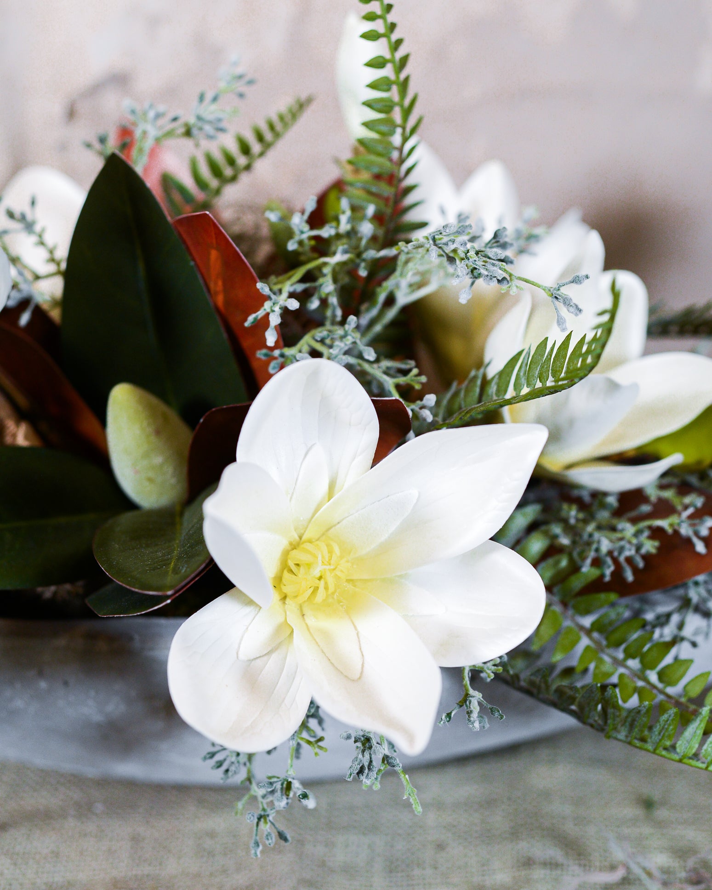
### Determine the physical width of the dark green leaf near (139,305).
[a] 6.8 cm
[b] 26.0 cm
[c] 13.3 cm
a

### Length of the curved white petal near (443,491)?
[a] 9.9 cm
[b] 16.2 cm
a

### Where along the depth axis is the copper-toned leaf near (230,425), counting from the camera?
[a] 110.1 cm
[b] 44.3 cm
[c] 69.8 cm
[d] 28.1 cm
b

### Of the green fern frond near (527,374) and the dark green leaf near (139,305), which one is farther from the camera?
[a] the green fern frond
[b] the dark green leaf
b

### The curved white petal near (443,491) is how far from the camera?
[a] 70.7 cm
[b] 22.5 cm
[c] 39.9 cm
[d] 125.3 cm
c

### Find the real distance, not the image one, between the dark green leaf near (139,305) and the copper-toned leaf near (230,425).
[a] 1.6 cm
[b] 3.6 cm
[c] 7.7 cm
c

